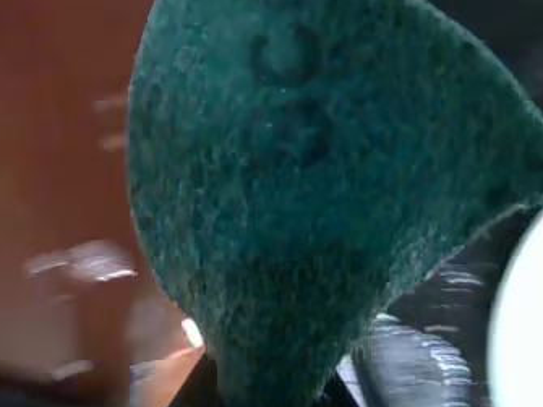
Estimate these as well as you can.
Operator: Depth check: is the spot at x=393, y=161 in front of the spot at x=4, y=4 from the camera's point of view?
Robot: yes
